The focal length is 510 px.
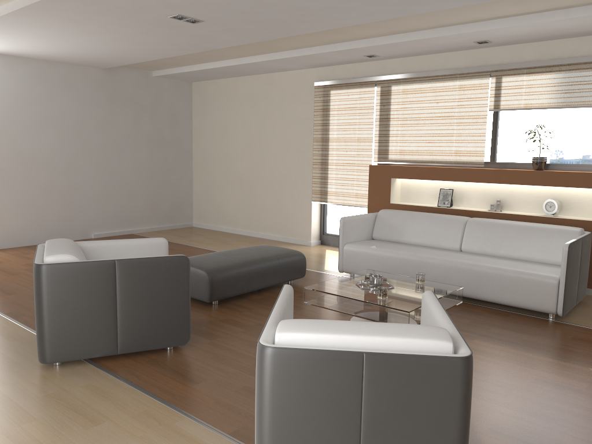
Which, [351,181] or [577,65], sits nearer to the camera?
[577,65]

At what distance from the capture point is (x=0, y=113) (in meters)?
6.60

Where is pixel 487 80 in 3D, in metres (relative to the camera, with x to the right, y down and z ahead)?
(2.09, -1.55, 5.61)

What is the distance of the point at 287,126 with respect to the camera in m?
7.54

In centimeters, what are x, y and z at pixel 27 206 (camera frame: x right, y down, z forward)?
(-365, -22, 697)

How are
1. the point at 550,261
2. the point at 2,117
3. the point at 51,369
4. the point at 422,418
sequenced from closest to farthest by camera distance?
the point at 422,418
the point at 51,369
the point at 550,261
the point at 2,117

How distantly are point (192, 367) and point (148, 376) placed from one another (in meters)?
0.27

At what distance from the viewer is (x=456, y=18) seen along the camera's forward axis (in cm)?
473

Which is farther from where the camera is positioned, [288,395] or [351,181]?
[351,181]

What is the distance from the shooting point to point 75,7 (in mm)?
4317

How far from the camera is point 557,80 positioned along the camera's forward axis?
516 centimetres

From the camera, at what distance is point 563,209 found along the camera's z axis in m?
5.38

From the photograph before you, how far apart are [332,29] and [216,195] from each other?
13.6ft

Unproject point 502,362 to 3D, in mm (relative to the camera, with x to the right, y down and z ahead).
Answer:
(1343, 918, 3342)

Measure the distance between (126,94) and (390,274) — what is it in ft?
17.9

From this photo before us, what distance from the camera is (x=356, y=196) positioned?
22.4ft

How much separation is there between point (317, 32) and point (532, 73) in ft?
7.44

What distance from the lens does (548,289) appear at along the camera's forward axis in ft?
13.7

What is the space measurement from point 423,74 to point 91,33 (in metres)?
3.70

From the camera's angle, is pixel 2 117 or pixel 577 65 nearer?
pixel 577 65

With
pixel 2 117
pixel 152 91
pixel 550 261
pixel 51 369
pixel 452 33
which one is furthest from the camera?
pixel 152 91

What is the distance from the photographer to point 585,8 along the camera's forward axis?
4.27 m

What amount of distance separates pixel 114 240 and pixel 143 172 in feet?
15.4
